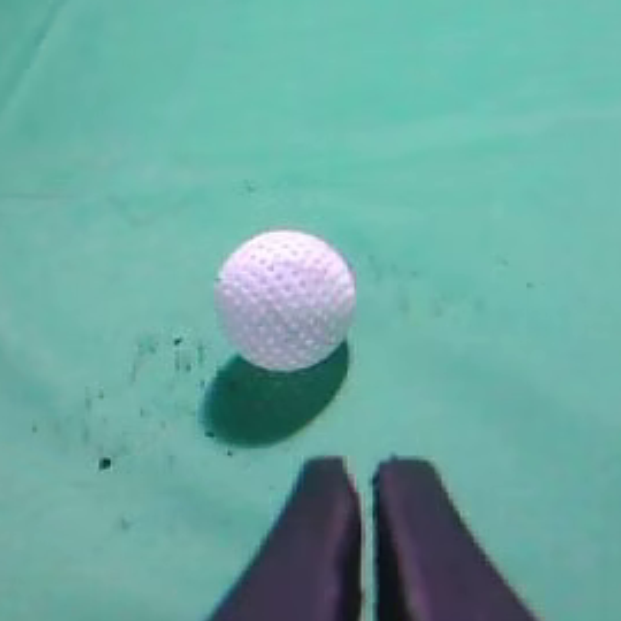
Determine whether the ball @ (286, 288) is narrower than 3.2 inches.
yes
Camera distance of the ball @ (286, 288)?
around 29.9 centimeters
